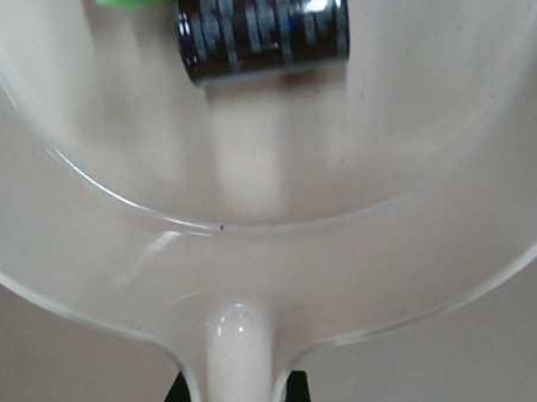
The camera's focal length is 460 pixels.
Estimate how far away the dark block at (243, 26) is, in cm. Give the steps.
Physical size ≈ 5.6 cm
Opposite edges: (176, 39), (347, 8)
Size in the image = √((347 - 176)² + (39 - 8)²) = 174 px
Depth = focal length · physical size / size in the image = 460 · 5.6 / 174 = 14.8 cm
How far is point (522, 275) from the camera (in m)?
0.413
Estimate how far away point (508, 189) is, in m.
0.128
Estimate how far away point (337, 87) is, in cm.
15.9
